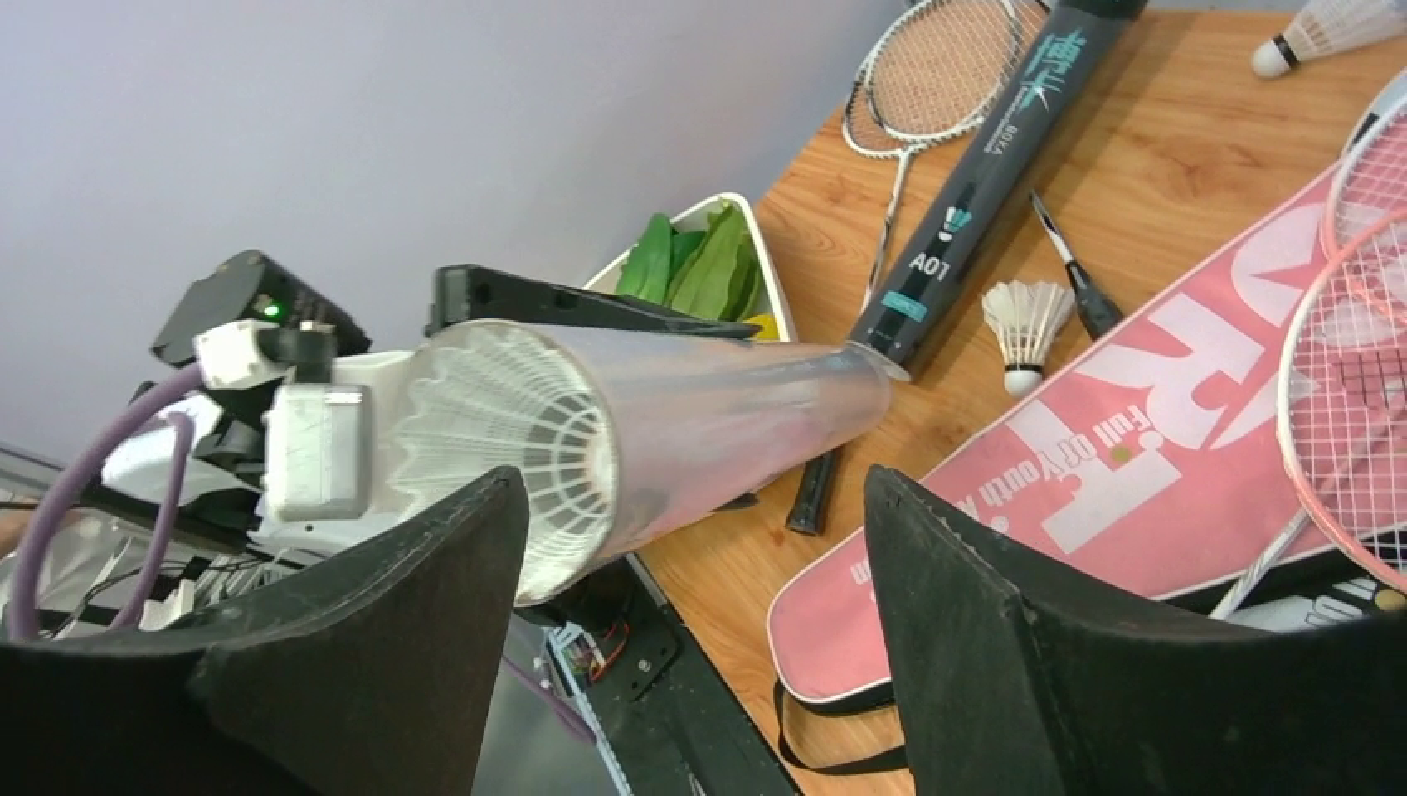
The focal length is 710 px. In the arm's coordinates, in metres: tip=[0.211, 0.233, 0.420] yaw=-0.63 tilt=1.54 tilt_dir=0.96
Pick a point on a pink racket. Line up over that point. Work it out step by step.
Pink racket: at (1341, 385)
Going straight down, the gripper lands at: (1089, 771)
Offset right in the picture ≈ 0.194 m
Offset up in the picture ≈ 0.169 m
Picture right, in the arm's axes = (cos(yaw), sin(yaw)) = (cos(-0.63), sin(-0.63)) = (0.808, -0.589)
Picture up, in the arm's axes = (-sin(yaw), cos(yaw)) = (0.589, 0.808)
Move = offset right * picture right + offset up * picture up = 0.194 * (0.808, -0.589) + 0.169 * (0.589, 0.808) = (0.256, 0.022) m
Target = tip + move = (0.211, 0.233) + (0.256, 0.022) = (0.467, 0.255) m
Length of the move = sqrt(0.256^2 + 0.022^2) = 0.257 m
Lined up before moving (within 0.02 m)? 0.257 >= 0.02, so no
